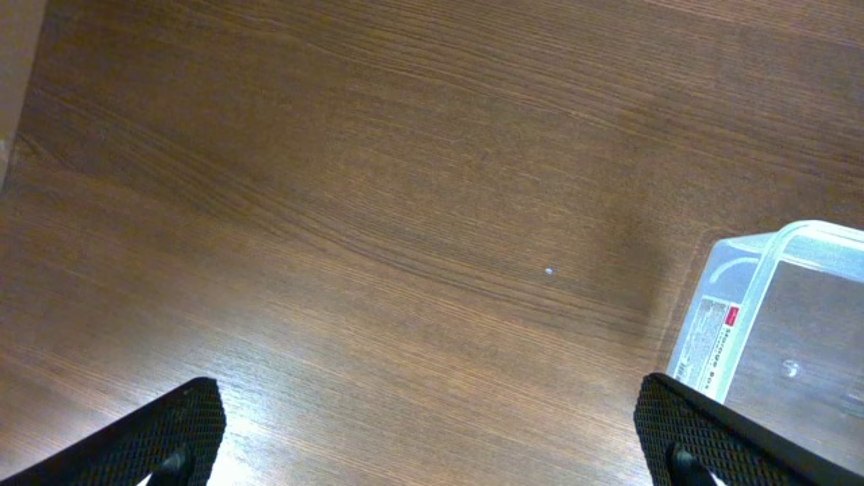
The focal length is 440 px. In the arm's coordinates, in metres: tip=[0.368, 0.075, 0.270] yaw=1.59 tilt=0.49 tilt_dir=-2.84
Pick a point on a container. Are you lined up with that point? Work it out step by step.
Container: at (770, 348)
Going straight down, the gripper lands at: (481, 287)
Error right in the picture ≈ 0.227 m
Error up in the picture ≈ -0.044 m
Picture right, in the arm's axes = (cos(yaw), sin(yaw)) = (cos(1.59), sin(1.59)) = (-0.019, 1.000)
Picture up, in the arm's axes = (-sin(yaw), cos(yaw)) = (-1.000, -0.019)
Move = error right · picture right + error up · picture up = 0.227 · (-0.019, 1.000) + (-0.044) · (-1.000, -0.019) = (0.040, 0.228) m
Goal = tip + move = (0.368, 0.075) + (0.040, 0.228) = (0.408, 0.303) m
Distance to move = √(0.040² + 0.228²) = 0.231 m
Lined up (within 0.02 m)? 0.231 ≥ 0.02, so no
